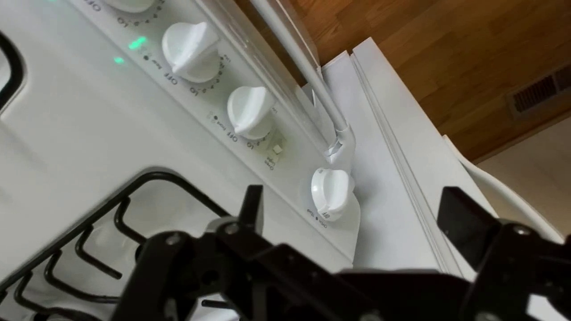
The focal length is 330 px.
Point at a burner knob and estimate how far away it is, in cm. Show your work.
Position in the image: (332, 181)
Edge pixels: (330, 169), (336, 219)
Size in the image = sqrt((336 - 330)^2 + (219 - 169)^2) = 50 px
Physical size: about 5.5 cm
Depth = focal length * physical size / size in the image = 330 * 5.5 / 50 = 36.3 cm
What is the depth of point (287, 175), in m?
0.34
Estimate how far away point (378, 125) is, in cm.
70.7
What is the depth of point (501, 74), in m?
1.21
